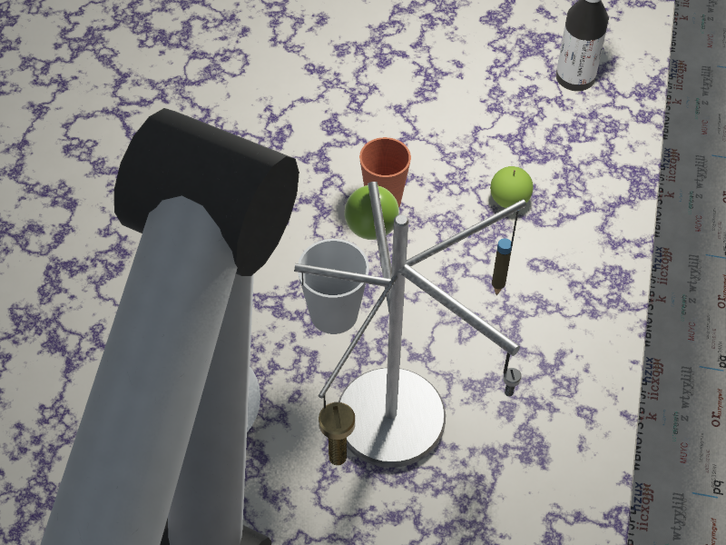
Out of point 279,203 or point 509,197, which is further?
point 509,197

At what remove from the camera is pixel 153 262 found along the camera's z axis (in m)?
0.966

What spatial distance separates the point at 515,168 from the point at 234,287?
847 millimetres

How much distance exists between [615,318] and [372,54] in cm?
59.9

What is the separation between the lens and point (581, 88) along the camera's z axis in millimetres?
1997

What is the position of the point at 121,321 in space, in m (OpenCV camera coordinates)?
(-0.180, 0.036, 0.949)

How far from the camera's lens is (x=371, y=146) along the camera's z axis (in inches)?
71.43

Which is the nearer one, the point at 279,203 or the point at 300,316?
the point at 279,203

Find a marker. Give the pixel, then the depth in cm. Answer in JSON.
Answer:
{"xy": [501, 264], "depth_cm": 149.3}

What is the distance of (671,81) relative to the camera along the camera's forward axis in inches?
115.26

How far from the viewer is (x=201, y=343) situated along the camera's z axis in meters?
0.950

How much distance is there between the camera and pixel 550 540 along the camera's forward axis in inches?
62.01

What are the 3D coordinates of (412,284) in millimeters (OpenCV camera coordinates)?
(69, 17, 1791)

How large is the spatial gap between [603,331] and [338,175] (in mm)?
456

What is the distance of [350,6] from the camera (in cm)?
210.5

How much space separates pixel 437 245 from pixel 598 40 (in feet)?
2.204

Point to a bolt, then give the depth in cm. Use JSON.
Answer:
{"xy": [337, 429], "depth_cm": 130.6}

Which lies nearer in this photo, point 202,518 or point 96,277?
point 202,518

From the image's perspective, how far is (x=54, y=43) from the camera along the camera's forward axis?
80.82 inches
